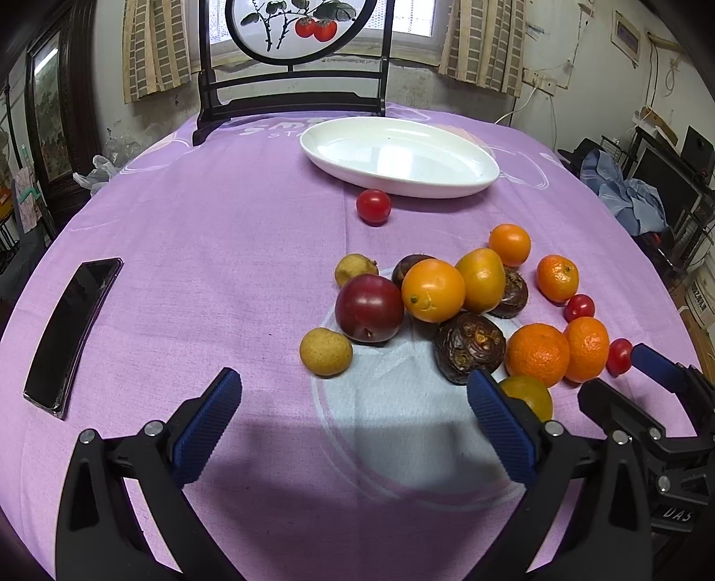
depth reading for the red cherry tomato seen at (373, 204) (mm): 221
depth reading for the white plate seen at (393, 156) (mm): 338
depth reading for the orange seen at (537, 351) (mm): 129
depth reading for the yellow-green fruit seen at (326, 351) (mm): 135
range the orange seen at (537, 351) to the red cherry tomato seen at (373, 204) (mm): 167
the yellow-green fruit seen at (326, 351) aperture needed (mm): 28
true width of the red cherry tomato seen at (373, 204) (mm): 29
